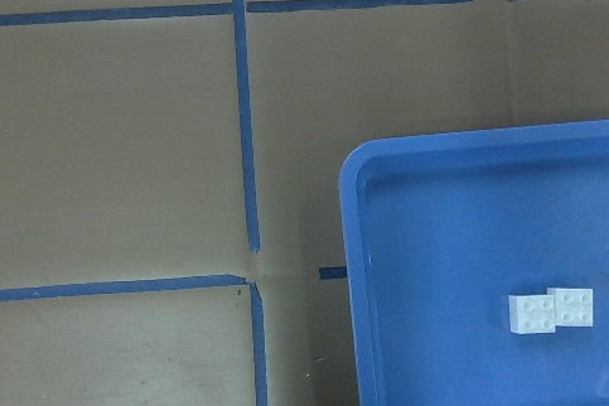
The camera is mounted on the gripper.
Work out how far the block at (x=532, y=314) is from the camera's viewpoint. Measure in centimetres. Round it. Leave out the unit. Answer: 49
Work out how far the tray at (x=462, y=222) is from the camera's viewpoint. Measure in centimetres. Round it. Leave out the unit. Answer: 51
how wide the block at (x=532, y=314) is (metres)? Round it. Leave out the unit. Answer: 0.04
